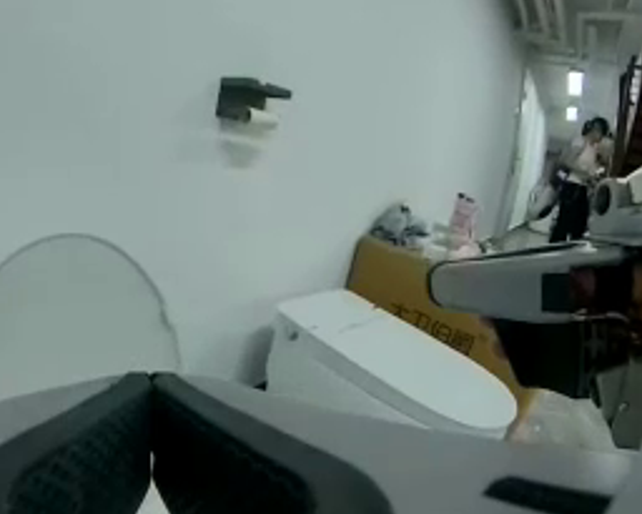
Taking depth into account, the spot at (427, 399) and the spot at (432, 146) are 1.6 meters apart.
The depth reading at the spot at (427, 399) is 1.0 meters.
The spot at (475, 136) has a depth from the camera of 2.9 meters.
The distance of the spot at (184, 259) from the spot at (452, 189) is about 2.2 meters.
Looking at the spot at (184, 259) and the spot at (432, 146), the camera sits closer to the spot at (184, 259).
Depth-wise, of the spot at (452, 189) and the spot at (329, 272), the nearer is the spot at (329, 272).
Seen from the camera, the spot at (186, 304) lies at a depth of 1.0 meters.
